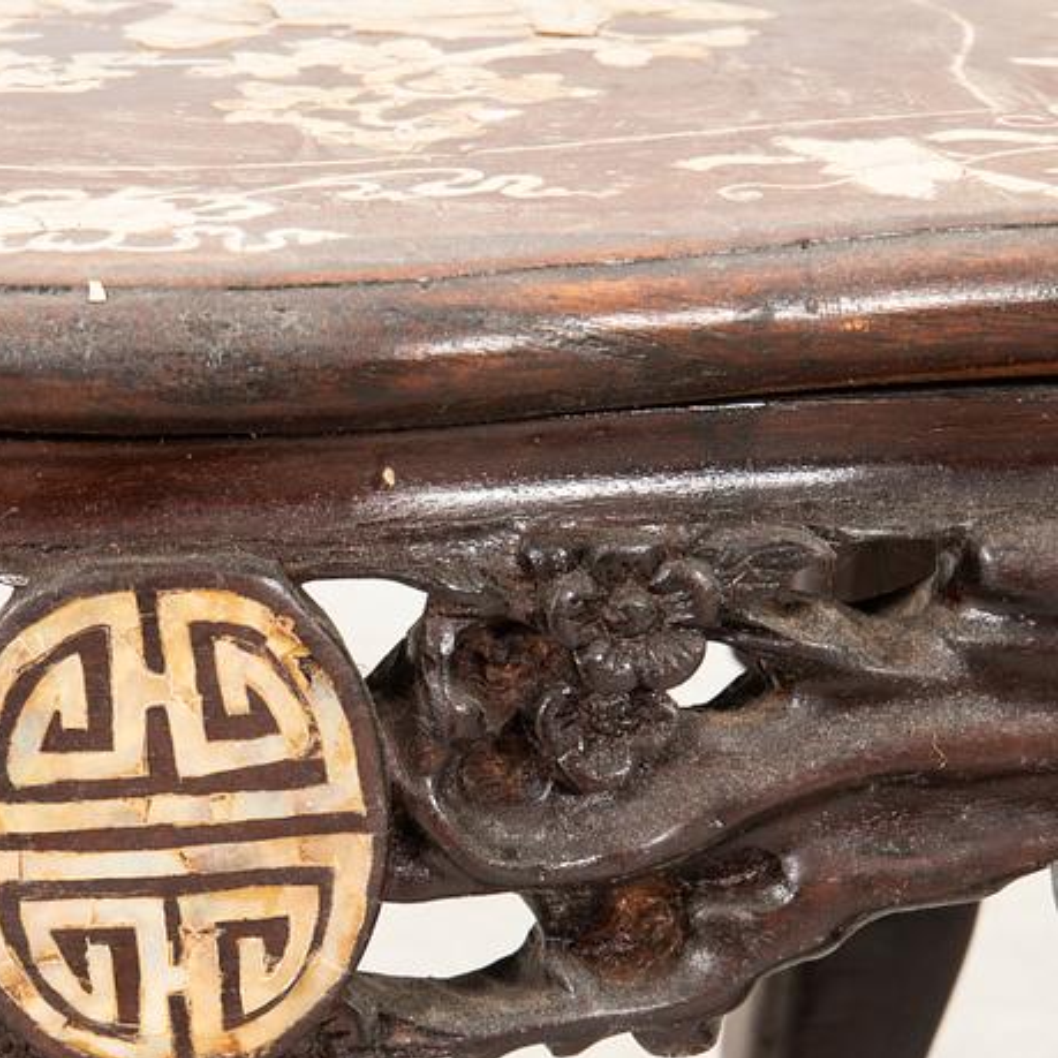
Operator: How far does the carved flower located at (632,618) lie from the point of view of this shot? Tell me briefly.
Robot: Estimated at 0.712 m.
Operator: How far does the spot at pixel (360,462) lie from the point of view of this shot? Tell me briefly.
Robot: Estimated at 0.704 m.
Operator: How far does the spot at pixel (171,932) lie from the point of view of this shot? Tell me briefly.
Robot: Estimated at 0.727 m.
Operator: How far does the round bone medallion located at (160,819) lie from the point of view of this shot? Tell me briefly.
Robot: Estimated at 0.717 m.
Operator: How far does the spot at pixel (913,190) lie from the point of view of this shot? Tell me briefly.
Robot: Estimated at 0.730 m.
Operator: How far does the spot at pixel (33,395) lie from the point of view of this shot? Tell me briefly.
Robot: Estimated at 0.682 m.
